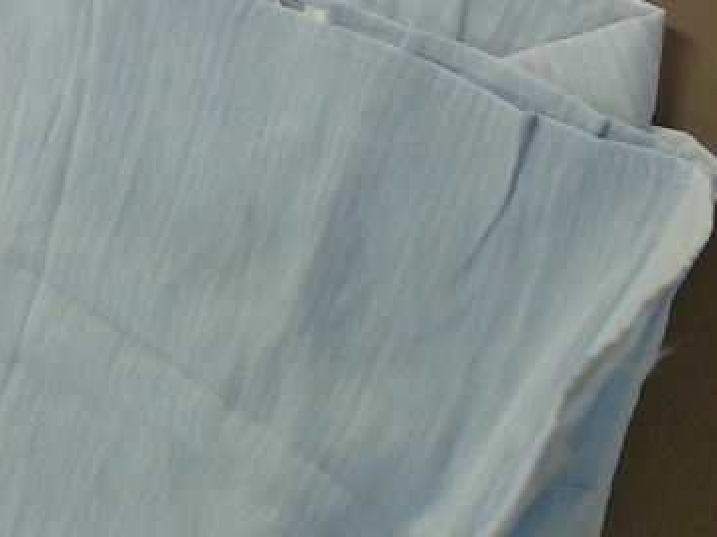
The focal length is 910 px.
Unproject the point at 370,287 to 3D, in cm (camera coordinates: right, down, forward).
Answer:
(0.4, 0.7, 33.8)

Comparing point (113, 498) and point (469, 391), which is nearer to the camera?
point (469, 391)

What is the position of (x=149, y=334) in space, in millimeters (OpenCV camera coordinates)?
(-86, 27, 378)

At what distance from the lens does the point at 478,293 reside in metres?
0.322

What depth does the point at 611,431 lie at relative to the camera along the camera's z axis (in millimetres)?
237

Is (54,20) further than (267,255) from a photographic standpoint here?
Yes

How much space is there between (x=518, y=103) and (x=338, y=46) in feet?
0.234

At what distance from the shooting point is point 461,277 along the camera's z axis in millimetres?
323

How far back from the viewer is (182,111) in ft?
1.178

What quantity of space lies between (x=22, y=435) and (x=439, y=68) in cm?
24.5

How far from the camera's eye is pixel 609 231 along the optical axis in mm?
296

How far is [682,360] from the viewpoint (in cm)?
29.9

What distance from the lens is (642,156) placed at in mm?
286

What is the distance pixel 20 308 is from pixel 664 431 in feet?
0.878

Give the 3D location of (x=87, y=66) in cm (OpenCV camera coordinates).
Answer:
(-11.2, -8.4, 37.3)

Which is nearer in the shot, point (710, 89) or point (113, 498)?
point (710, 89)

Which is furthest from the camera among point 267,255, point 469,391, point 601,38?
point 267,255

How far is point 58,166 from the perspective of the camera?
38.5cm

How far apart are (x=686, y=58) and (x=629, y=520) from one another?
0.504ft

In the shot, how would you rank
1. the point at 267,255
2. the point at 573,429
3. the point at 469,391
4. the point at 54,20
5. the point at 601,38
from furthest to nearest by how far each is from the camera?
the point at 54,20 > the point at 267,255 > the point at 469,391 > the point at 601,38 > the point at 573,429

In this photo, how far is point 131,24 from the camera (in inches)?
14.19

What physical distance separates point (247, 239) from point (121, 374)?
0.084 metres

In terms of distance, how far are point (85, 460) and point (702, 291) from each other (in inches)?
10.22
